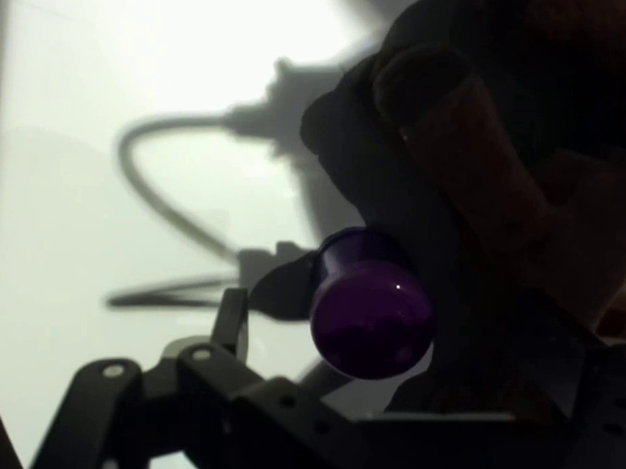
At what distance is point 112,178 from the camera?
22.3cm

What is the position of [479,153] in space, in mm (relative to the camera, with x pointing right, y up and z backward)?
(55, 27, -167)

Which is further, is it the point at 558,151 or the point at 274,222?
the point at 274,222

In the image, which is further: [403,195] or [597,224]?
[403,195]

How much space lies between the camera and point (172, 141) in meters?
0.217

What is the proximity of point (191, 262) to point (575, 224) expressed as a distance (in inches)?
6.38

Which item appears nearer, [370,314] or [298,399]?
[298,399]

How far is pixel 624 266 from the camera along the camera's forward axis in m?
0.177

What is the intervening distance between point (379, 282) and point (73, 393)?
10.6 centimetres

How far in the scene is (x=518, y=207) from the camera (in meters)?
0.173

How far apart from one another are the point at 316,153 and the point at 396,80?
0.192 ft

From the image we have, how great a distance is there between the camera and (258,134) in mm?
217

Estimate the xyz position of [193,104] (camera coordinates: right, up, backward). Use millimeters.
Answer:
(-52, 56, -212)

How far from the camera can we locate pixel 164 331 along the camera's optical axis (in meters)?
0.249

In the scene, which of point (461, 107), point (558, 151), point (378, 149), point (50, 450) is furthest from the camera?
point (378, 149)

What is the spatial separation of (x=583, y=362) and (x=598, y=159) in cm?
8.6

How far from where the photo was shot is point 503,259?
0.183 m

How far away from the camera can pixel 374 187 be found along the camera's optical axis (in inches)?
8.83

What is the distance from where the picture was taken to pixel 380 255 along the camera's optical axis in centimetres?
19.7

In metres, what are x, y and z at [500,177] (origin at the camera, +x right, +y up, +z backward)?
(0.063, 0.019, -0.170)

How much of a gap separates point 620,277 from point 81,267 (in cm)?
22.8

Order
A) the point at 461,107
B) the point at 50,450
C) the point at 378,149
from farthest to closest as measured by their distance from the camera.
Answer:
the point at 378,149
the point at 461,107
the point at 50,450
